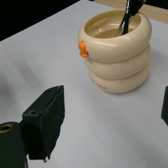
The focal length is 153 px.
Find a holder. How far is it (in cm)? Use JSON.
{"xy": [115, 52], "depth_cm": 18.5}
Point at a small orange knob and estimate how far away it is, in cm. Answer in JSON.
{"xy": [82, 49], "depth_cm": 19.7}
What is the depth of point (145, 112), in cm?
21.7
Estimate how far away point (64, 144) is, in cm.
21.3
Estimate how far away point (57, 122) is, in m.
0.086
